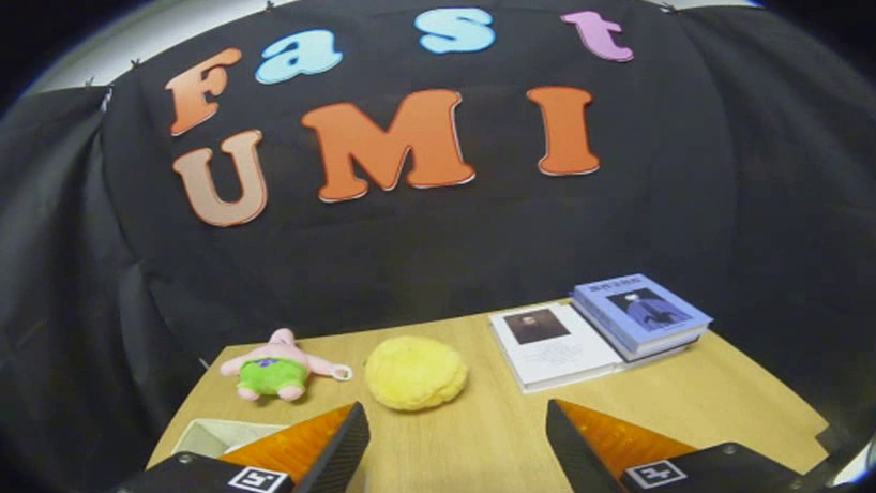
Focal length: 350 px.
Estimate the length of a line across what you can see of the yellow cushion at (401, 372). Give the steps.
Actual size: about 16.0 cm
Edge pixels: (366, 372), (467, 372)
Apparent size = 467 - 366 = 101 px
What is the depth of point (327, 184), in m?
0.752
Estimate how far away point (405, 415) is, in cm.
52.7
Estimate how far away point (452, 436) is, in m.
0.473
